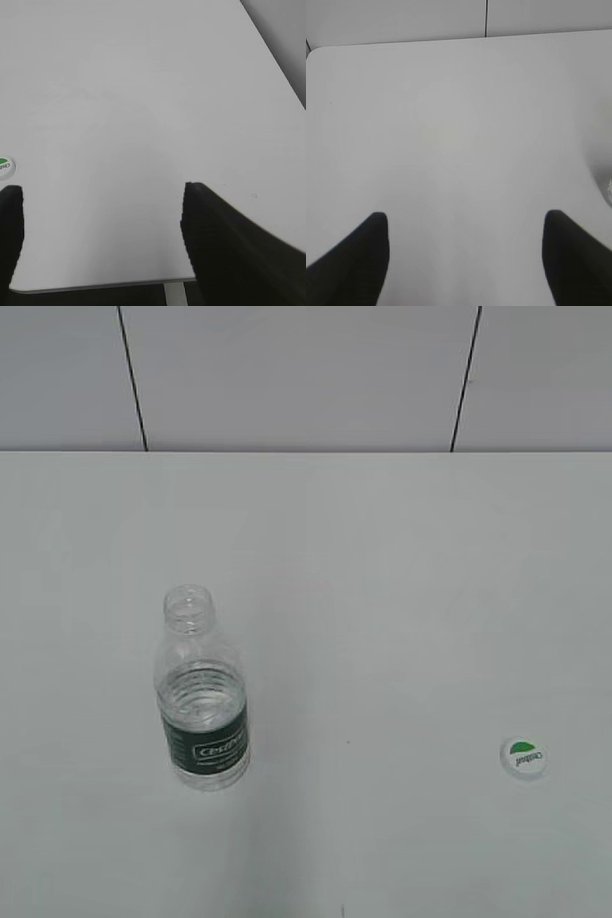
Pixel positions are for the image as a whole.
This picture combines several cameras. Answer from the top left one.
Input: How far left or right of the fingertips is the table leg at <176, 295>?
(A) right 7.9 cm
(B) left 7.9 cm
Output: A
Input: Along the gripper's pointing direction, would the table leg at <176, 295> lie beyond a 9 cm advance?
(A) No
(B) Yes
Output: B
